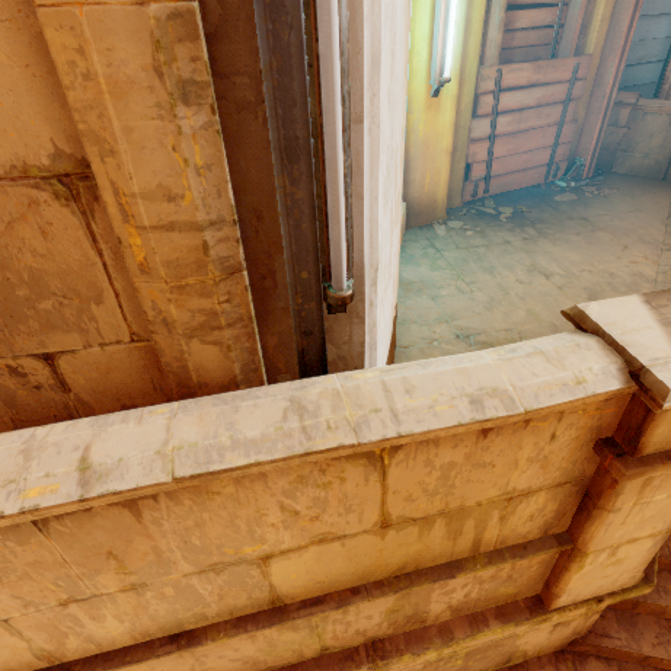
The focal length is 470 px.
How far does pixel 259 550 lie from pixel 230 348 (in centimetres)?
84

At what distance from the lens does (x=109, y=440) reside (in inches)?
60.7

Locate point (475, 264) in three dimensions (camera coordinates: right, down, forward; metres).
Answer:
(1.43, -0.72, 4.68)

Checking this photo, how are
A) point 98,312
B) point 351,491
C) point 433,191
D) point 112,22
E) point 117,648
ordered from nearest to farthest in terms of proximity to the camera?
point 112,22, point 98,312, point 351,491, point 117,648, point 433,191

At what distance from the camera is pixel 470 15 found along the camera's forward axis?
458 cm

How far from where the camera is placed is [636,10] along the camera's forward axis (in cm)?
520

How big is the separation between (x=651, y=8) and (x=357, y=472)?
24.5 ft

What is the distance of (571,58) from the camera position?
5363 millimetres

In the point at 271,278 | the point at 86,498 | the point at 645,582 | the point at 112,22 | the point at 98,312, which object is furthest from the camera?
the point at 645,582

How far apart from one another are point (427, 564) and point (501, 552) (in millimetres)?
395

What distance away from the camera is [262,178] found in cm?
169

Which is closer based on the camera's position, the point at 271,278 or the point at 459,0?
the point at 271,278

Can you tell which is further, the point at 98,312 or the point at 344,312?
the point at 344,312

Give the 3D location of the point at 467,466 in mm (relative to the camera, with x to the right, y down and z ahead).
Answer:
(528, 520, 1826)

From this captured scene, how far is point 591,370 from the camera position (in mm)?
1690

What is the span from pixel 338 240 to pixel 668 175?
6756 millimetres

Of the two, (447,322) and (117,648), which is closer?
(117,648)

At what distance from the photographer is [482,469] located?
186 cm

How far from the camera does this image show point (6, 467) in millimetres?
1465

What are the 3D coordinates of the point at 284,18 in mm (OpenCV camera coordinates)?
(-124, -785, 1160)

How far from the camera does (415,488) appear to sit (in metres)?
1.84

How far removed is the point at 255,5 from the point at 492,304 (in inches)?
134

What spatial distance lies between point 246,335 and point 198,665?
1785mm
